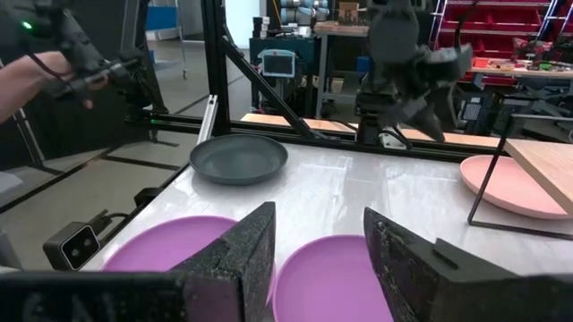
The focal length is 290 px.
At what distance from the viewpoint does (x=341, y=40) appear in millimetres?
2767

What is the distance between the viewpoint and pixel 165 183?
53.4 cm

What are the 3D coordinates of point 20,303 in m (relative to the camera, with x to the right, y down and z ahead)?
(-0.035, 0.018, 0.037)

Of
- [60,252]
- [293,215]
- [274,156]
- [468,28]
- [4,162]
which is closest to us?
[60,252]

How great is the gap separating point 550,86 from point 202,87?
3.913 meters

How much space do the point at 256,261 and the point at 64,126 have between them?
9.347 ft

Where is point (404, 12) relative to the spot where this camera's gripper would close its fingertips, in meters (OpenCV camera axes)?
(0.129, -0.199, 0.237)

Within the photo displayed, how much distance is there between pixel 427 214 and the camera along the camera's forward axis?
47.0 centimetres

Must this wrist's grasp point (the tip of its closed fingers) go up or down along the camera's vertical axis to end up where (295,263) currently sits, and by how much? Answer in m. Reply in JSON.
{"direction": "down", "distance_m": 0.102}

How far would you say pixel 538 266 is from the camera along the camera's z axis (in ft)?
1.245

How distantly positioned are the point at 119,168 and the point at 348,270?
2.318 meters

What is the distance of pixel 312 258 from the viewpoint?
1.175ft

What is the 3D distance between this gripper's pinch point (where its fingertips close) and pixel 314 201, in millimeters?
388

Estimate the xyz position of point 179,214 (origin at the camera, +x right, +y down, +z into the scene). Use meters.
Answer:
(-0.171, 0.081, 0.454)

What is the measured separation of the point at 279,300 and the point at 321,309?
4.8 centimetres

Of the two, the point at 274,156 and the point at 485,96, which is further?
the point at 485,96

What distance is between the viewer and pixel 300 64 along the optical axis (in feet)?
8.447

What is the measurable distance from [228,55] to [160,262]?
450mm

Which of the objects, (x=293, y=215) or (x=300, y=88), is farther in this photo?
(x=300, y=88)

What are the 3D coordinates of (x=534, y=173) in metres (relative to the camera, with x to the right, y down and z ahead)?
(0.272, 0.011, 0.318)

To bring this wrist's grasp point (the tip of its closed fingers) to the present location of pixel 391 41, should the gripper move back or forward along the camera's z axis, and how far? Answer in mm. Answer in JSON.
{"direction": "forward", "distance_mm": 255}

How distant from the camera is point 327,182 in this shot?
1.791ft

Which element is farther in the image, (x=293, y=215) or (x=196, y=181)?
(x=196, y=181)

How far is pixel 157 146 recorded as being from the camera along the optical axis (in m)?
2.605

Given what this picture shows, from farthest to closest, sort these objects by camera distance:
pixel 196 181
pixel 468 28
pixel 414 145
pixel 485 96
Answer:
pixel 468 28, pixel 485 96, pixel 414 145, pixel 196 181

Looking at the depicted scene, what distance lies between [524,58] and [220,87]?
315.4 cm

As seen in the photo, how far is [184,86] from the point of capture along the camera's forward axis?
12.355ft
